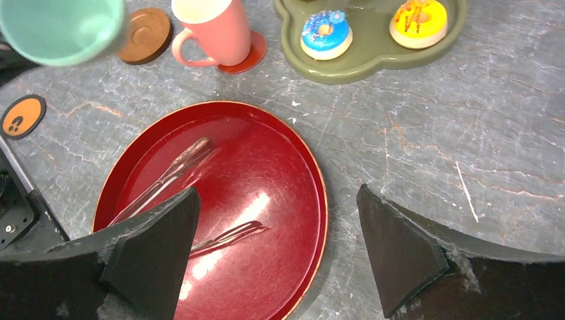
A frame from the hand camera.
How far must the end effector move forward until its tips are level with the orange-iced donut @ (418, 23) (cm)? About 27.6 cm.
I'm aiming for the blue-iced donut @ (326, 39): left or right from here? Right.
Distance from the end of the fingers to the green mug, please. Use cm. About 26.7 cm.
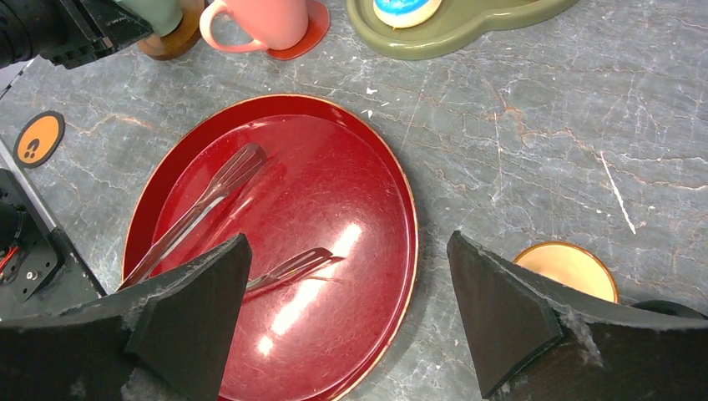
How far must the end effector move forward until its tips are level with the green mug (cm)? About 35.8 cm.
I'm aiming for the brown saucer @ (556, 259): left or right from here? Right.
